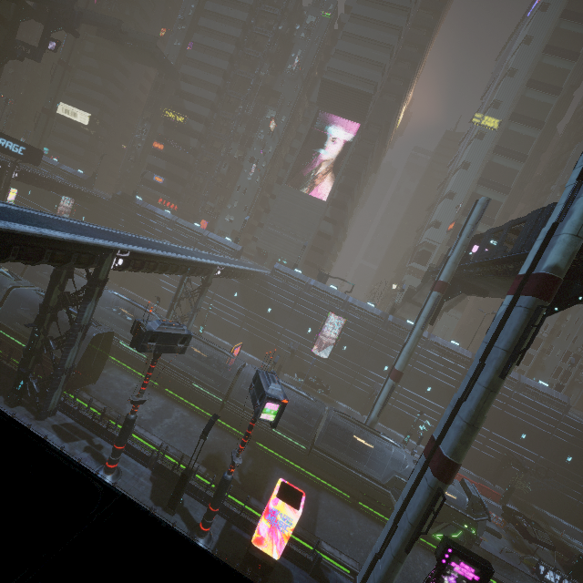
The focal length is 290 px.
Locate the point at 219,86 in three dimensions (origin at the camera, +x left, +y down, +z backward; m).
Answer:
(13.35, -38.19, -54.44)

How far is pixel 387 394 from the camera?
1059 inches

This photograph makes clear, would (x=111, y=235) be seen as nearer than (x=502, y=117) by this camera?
Yes

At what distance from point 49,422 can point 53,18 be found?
47960 mm

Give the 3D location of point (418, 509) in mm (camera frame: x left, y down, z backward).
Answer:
(-5817, 9987, -13344)

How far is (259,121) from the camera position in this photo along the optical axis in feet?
183

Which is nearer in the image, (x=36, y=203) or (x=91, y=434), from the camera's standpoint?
(x=91, y=434)

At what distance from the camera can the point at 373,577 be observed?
14.2 m

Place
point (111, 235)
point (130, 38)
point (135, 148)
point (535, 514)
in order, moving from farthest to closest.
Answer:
1. point (135, 148)
2. point (130, 38)
3. point (535, 514)
4. point (111, 235)

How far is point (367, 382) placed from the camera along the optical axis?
4034 centimetres

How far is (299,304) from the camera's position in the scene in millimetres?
42062

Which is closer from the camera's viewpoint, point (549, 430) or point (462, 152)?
point (549, 430)

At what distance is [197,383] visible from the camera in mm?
26266

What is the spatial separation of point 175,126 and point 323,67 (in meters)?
30.3

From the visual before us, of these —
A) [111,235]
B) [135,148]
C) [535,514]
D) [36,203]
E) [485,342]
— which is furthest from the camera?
[135,148]

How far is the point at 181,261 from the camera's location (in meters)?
23.4

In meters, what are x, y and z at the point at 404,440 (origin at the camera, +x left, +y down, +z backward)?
(-13.50, 17.87, -34.97)

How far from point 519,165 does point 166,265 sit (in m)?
60.9

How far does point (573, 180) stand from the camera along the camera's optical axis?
1324 cm

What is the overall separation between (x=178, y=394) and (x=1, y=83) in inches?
3686

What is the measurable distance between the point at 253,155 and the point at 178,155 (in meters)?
14.3

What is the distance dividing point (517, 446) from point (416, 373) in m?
14.8

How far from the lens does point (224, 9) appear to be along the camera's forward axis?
176ft
